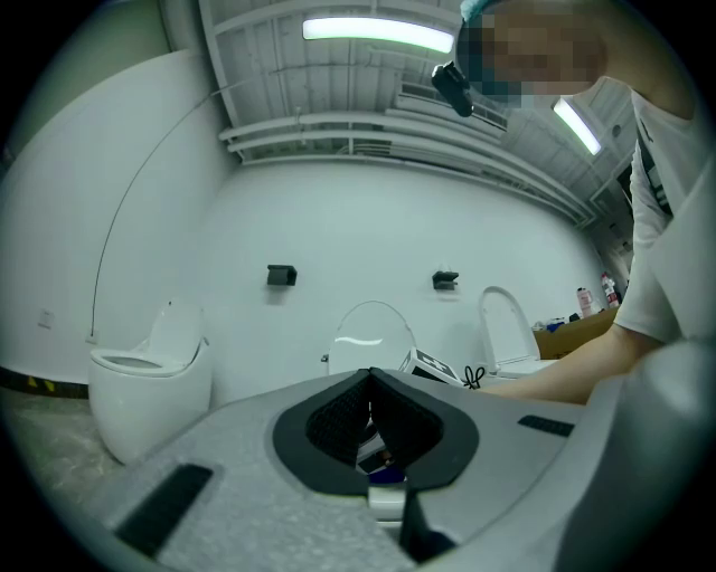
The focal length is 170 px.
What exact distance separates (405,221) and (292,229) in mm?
921

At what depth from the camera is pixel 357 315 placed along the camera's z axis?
73.3 centimetres

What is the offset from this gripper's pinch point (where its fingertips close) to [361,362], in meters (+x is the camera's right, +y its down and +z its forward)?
(-0.014, 0.250, 0.518)

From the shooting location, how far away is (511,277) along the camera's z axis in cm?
122.9

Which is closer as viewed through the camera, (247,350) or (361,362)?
(361,362)

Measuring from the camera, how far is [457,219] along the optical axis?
141.5cm

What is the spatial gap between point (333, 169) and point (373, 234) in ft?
3.211

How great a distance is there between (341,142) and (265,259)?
1.734m

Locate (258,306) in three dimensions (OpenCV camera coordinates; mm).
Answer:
(-686, 141, 1005)

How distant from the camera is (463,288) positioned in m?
1.148

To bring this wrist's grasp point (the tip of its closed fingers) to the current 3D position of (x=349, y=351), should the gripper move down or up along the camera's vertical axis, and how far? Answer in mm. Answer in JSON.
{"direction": "down", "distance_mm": 212}

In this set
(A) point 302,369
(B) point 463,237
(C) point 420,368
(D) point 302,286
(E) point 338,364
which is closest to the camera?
(C) point 420,368

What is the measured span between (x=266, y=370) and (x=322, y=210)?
125.1cm

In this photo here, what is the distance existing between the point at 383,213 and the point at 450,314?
95.2 cm

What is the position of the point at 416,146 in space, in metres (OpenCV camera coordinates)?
(0.574, -1.500, 1.483)

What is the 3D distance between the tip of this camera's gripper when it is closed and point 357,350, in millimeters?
582

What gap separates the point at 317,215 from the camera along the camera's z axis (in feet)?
4.306

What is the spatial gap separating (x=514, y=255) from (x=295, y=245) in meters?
1.988

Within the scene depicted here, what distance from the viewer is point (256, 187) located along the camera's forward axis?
1.441 meters

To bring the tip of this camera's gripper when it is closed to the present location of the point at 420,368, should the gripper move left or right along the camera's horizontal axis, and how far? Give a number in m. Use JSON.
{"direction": "right", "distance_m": 0.051}

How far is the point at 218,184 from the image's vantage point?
139.3cm

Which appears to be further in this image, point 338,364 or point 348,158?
point 348,158

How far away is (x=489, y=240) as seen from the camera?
1.361 meters

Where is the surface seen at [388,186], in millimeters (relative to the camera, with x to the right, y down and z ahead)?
(247, -978, 1513)

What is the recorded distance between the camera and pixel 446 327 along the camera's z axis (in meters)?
1.031

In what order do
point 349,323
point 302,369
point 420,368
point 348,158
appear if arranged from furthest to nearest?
1. point 348,158
2. point 302,369
3. point 349,323
4. point 420,368

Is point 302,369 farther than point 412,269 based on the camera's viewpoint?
No
